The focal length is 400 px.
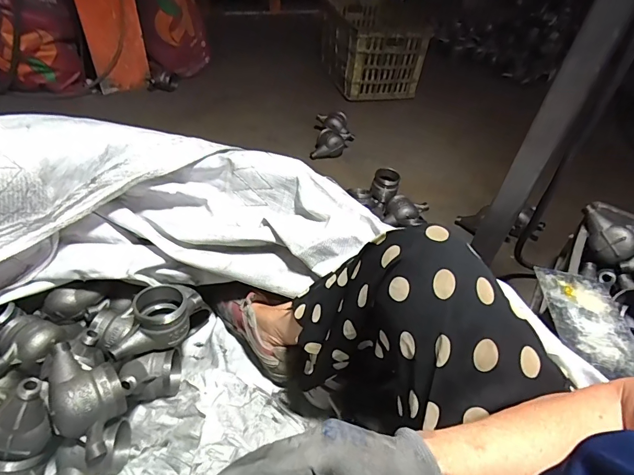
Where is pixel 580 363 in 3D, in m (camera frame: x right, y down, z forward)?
(0.351, 0.167, 0.536)

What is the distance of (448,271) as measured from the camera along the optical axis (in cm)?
39.7

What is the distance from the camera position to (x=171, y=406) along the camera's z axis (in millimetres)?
653

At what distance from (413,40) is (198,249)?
116.6 cm

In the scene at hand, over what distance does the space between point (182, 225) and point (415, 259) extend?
1.622ft

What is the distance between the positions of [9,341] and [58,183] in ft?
0.892

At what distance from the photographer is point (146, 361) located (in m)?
0.634

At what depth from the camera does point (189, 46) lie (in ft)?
5.083

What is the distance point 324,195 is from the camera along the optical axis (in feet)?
2.232

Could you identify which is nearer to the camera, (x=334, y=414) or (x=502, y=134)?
(x=334, y=414)

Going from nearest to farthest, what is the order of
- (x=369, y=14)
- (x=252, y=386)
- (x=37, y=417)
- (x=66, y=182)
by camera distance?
(x=37, y=417) → (x=66, y=182) → (x=252, y=386) → (x=369, y=14)

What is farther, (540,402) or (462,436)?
(540,402)

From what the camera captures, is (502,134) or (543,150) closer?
(543,150)

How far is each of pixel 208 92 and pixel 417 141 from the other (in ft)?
2.750

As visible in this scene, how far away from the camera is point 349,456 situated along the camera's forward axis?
0.271m

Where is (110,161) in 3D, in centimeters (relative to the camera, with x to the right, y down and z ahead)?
(-34.0, -12.5, 66.3)

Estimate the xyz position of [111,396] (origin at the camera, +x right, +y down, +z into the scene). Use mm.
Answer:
(-286, 222, 560)

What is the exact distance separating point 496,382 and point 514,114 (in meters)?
1.532

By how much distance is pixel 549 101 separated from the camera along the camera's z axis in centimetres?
59.1

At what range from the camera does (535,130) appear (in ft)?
2.062

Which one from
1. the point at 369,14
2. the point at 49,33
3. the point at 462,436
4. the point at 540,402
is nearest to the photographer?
the point at 462,436

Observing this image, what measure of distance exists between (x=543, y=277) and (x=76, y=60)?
5.648 ft

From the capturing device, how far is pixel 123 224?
716 mm
